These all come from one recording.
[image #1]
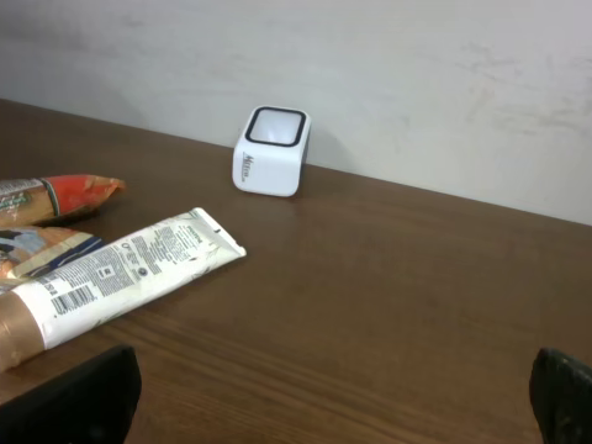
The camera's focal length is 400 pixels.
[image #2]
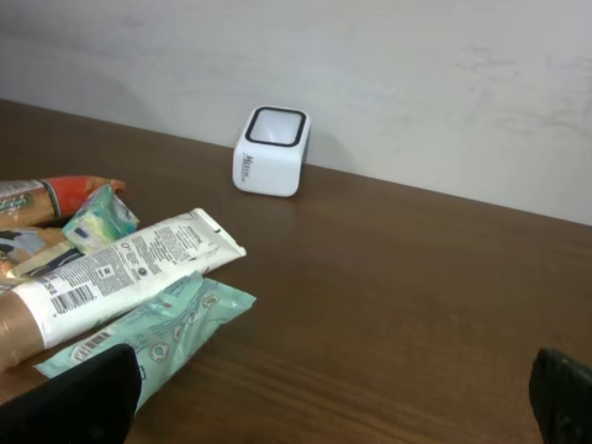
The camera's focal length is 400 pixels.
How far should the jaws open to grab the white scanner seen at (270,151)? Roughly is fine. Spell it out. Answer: nine centimetres
